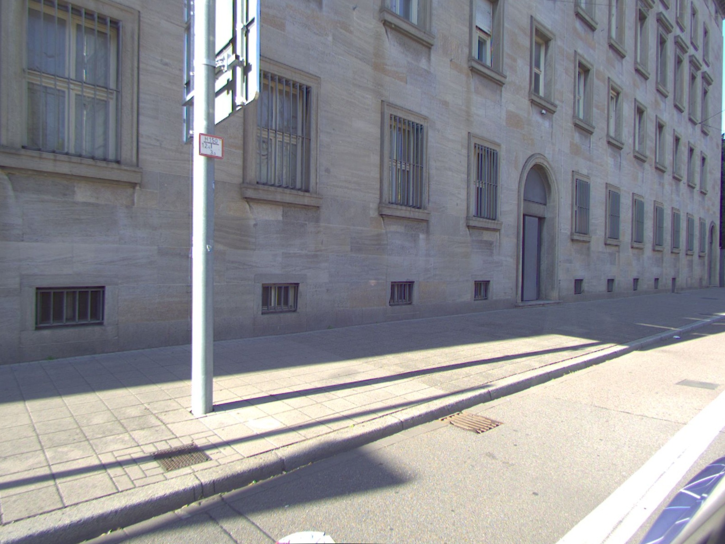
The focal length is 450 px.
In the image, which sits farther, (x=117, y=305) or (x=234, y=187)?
(x=234, y=187)

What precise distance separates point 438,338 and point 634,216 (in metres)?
17.5

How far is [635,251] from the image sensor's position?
70.5 feet

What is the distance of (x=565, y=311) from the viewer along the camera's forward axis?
13257 millimetres

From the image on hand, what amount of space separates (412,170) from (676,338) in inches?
269

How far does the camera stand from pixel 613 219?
63.3ft

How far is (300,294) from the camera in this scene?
27.6 feet

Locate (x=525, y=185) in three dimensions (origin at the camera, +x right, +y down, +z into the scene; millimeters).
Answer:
(5046, -2595, 14297)

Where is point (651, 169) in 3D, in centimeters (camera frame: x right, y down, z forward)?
(1411, -483, 2292)

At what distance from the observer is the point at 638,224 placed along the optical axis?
71.2ft

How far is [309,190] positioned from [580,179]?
12.5 metres

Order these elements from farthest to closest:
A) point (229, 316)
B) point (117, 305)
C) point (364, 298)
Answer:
point (364, 298)
point (229, 316)
point (117, 305)

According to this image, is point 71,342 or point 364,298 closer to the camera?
point 71,342

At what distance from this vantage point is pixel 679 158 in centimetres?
2714

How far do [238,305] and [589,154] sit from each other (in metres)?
15.5

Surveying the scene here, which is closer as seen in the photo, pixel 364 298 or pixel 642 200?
pixel 364 298

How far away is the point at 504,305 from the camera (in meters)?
13.5

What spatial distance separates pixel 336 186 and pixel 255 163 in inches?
73.3

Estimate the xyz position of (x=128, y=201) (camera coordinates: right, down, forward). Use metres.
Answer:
(-3.36, -0.97, 6.23)

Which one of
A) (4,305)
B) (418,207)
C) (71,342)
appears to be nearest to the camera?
(4,305)

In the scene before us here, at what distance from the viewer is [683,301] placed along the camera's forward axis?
18953 mm

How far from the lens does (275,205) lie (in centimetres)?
796

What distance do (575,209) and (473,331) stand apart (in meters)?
9.90
